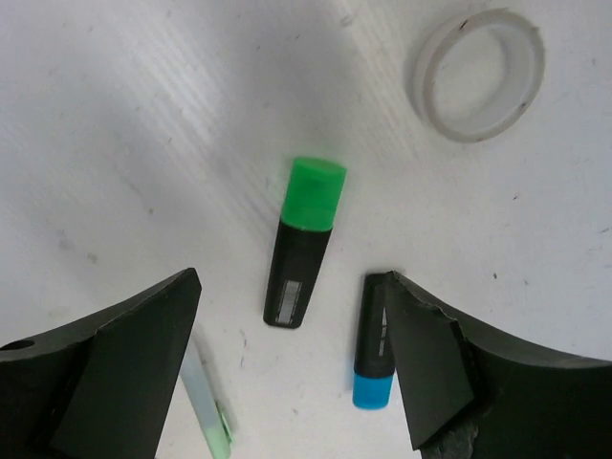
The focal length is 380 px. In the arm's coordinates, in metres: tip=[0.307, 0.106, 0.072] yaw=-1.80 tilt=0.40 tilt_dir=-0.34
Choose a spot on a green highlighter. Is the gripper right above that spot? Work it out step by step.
Green highlighter: at (304, 251)
Where the gripper would land: (289, 228)
Offset right in the picture ≈ 0.007 m
Offset up in the picture ≈ -0.013 m
Picture right, in the arm's axes = (cos(yaw), sin(yaw)) = (cos(-1.80), sin(-1.80)) = (-0.227, -0.974)
Picture up, in the arm's axes = (-sin(yaw), cos(yaw)) = (0.974, -0.227)
Move = offset right × picture right + offset up × picture up = 0.007 × (-0.227, -0.974) + (-0.013) × (0.974, -0.227) = (-0.014, -0.004) m
Target = tip + move = (0.307, 0.106) + (-0.014, -0.004) = (0.293, 0.102) m
Distance to move = √((-0.014)² + (-0.004)²) = 0.015 m
Lined up (within 0.02 m)? 0.015 < 0.02, so yes
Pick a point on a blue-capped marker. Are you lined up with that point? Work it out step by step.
Blue-capped marker: at (373, 344)
Where the gripper would land: (289, 228)
Offset right in the picture ≈ 0.051 m
Offset up in the picture ≈ -0.084 m
Picture right, in the arm's axes = (cos(yaw), sin(yaw)) = (cos(-1.80), sin(-1.80)) = (-0.227, -0.974)
Picture up, in the arm's axes = (-sin(yaw), cos(yaw)) = (0.974, -0.227)
Move = offset right × picture right + offset up × picture up = 0.051 × (-0.227, -0.974) + (-0.084) × (0.974, -0.227) = (-0.093, -0.031) m
Target = tip + move = (0.307, 0.106) + (-0.093, -0.031) = (0.214, 0.075) m
Distance to move = √((-0.093)² + (-0.031)²) = 0.098 m
Lined up (within 0.02 m)? 0.098 ≥ 0.02, so no
